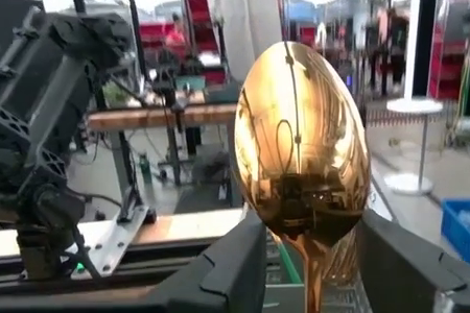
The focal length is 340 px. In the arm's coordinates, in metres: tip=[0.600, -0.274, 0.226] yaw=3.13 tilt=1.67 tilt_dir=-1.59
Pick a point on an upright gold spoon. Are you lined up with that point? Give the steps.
Upright gold spoon: pixel (301, 151)
Where the gripper would land, going straight down: below the image
Gap right in the image ≈ -0.005 m
Gap up in the image ≈ -0.011 m, ignoring height (the point only appears above the landing spot because of the viewpoint)
Image right, in the arm's axes = (cos(yaw), sin(yaw)) = (cos(3.13), sin(3.13)) = (-1.000, 0.012)
Image up, in the arm's axes = (-sin(yaw), cos(yaw)) = (-0.012, -1.000)
Move = gap right × image right + gap up × image up = -0.005 × (-1.000, 0.012) + (-0.011) × (-0.012, -1.000) = (0.005, 0.011) m
Target = tip + move = (0.600, -0.274) + (0.005, 0.011) = (0.605, -0.263) m
Length of the move = √(0.005² + 0.011²) = 0.012 m
Lined up (within 0.02 m)? 0.012 < 0.02, so yes
